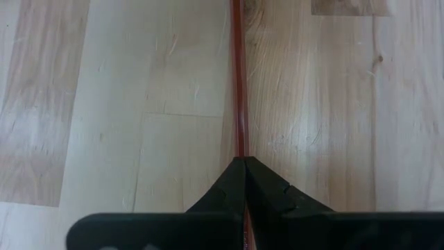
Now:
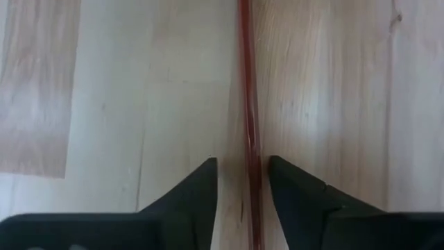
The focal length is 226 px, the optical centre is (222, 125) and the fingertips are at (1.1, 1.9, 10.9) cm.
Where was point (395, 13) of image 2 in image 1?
[376, 54]
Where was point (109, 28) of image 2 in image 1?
[109, 65]
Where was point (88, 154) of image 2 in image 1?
[83, 184]
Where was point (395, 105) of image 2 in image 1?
[379, 138]
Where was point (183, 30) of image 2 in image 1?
[179, 68]
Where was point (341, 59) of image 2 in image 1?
[328, 95]
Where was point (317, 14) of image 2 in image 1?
[305, 54]
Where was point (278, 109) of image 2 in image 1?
[269, 141]
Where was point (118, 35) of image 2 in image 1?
[117, 72]
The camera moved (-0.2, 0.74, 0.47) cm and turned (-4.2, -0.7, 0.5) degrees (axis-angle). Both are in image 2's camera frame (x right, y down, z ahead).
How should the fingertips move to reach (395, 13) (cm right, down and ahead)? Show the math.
Match in image 1: (376, 54)
Lens distortion: small
With the camera's turn undone = (376, 54) rotated by (4.2, 0.7, -0.5) degrees = (384, 33)
Shift in y = 33 − 13 = 20 px
Pixels from centre = 33 − 125 = -92 px
Depth = (focal length × move down − pixels from centre × move ahead) / shift = (226 × 0.74 − (-92) × 0.47) / 20 = (167.24 − (-43.24)) / 20 = 210.48 / 20 = 10.5 cm
Right of the camera ≈ 8.2 cm
Down from the camera ≈ -5.3 cm
Offset = (right, down, depth) − fingertips = (8.2, -5.3, 10.5) − (1.1, 1.9, 10.9) = (7.1, -7.2, -0.4) cm
Between the fingers? no
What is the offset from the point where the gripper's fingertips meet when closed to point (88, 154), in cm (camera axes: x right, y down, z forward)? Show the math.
Match in image 1: (83, 184)
Lens distortion: small
With the camera's turn undone = (83, 184) rotated by (4.2, 0.7, -0.5) degrees = (89, 167)
Shift in y = 167 − 154 = 13 px
Pixels from centre = 167 − 125 = 42 px
Depth = (focal length × move down − pixels from centre × move ahead) / shift = (226 × 0.74 − 42 × 0.47) / 13 = (167.24 − 19.74) / 13 = 147.5 / 13 = 11.3 cm
Right of the camera = (x − centre x) × depth / focal length = (88 − 222) × 11.3 / 226 = -6.7 cm
Down from the camera = (y − centre y) × depth / focal length = (154 − 125) × 11.3 / 226 = 1.5 cm
Offset = (right, down, depth) − fingertips = (-6.7, 1.5, 11.3) − (1.1, 1.9, 10.9) = (-7.8, -0.4, 0.4) cm
Between the fingers? no
